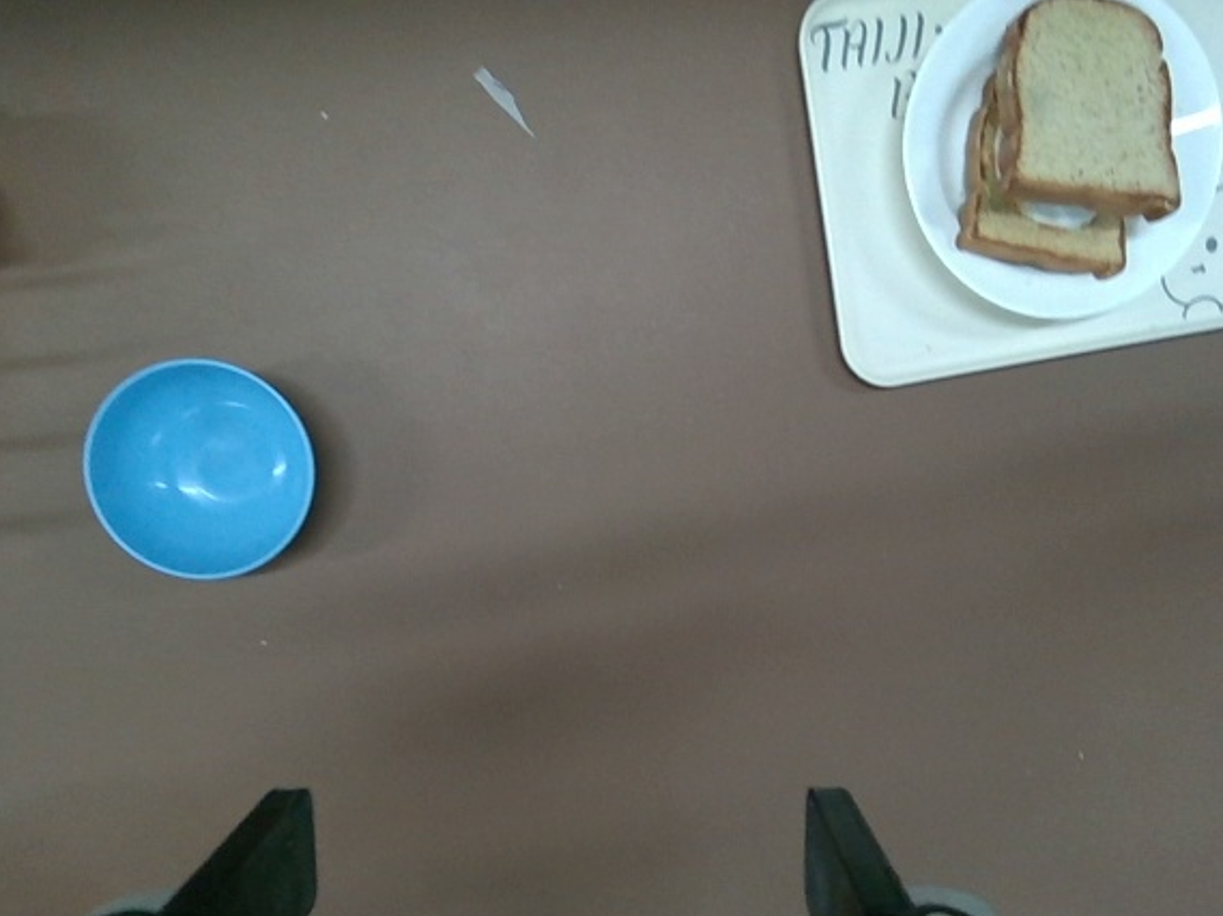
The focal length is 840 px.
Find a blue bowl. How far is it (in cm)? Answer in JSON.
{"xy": [200, 469], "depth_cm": 54.6}
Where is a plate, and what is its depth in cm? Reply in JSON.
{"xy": [944, 95], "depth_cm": 57.6}
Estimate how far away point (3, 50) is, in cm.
52.1
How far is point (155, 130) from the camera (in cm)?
53.4
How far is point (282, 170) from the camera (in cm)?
54.3
